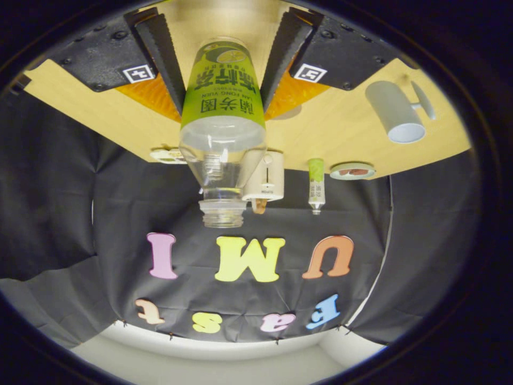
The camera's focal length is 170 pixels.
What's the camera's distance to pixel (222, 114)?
The camera is separated from pixel (222, 114) by 0.089m.

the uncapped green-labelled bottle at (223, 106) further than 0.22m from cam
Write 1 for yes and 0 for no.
0

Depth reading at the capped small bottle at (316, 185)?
In camera coordinates, the capped small bottle at (316, 185) has a depth of 0.578m.

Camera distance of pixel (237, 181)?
Relative to the camera, pixel (237, 181) sits at a depth of 0.111m.

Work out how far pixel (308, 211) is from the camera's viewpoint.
Pixel (308, 211) is at a depth of 0.838m.

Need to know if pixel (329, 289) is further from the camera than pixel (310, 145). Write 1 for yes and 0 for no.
1

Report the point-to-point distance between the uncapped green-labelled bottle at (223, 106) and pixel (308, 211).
The segment joining the uncapped green-labelled bottle at (223, 106) and pixel (308, 211) has a length of 0.819m.

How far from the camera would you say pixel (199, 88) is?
Pixel (199, 88) appears at a camera distance of 0.092m.

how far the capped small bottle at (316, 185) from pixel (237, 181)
A straight line from the capped small bottle at (316, 185) to pixel (237, 181) would be 0.518m long.

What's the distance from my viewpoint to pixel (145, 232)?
The z-distance from the camera to pixel (145, 232) is 0.716m.

